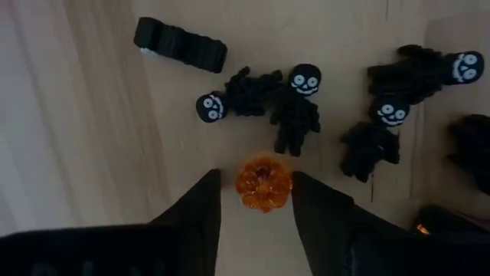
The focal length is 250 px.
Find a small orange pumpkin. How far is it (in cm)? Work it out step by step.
Location: (262, 184)
Endpoints: (253, 209), (274, 159)
Apparent size = √((274 - 253)² + (209 - 159)²) = 54 px
Real size ≈ 2.2 cm
Distance from the camera = focal length · real size / apparent size = 250 · 2.2 / 54 = 10.2 cm
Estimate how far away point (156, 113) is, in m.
0.102
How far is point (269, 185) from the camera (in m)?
0.099
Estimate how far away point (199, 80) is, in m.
0.098
